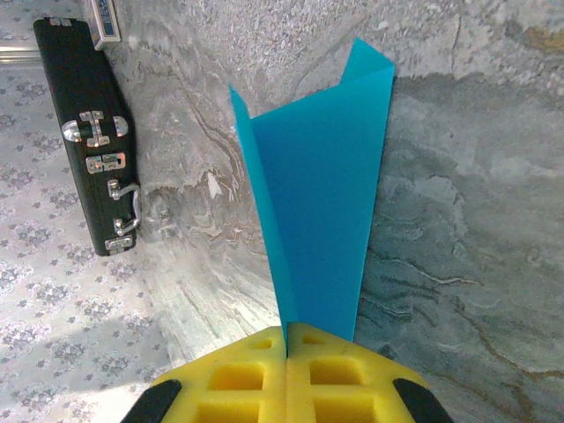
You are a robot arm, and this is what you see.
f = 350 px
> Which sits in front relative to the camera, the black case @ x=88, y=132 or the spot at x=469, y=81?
the spot at x=469, y=81
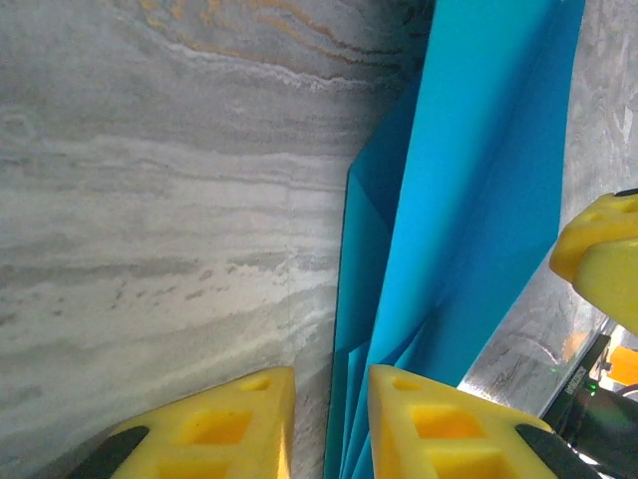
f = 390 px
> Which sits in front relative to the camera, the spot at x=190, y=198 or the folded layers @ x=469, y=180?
the spot at x=190, y=198
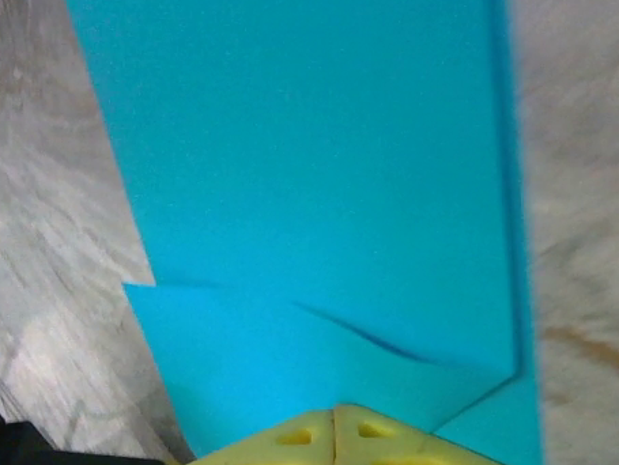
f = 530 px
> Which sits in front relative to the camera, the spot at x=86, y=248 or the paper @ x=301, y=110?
the paper @ x=301, y=110
